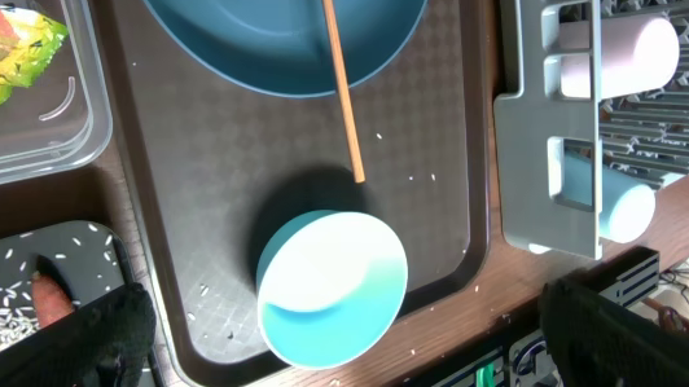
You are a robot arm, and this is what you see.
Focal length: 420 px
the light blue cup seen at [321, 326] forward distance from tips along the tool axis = 174 mm
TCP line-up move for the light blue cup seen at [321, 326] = left by 17 mm, down by 203 mm
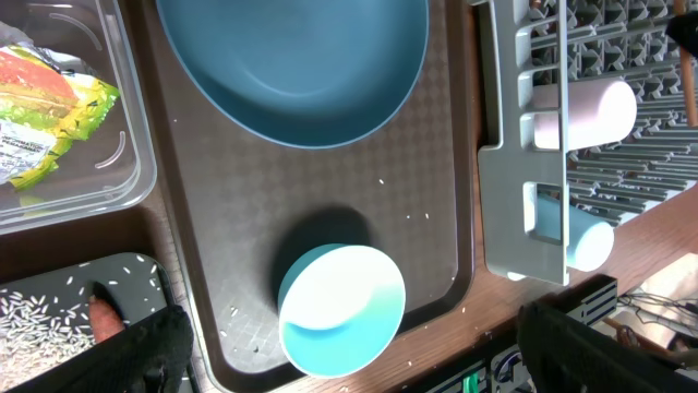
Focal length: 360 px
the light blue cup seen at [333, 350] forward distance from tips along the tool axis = 163 mm
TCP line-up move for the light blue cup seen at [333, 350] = left by 17 mm, down by 203 mm
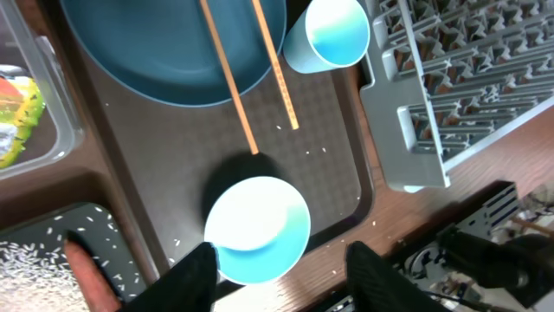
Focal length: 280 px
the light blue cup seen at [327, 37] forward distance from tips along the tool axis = 290 mm
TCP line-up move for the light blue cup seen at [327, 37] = right by 58 mm, up by 52 mm
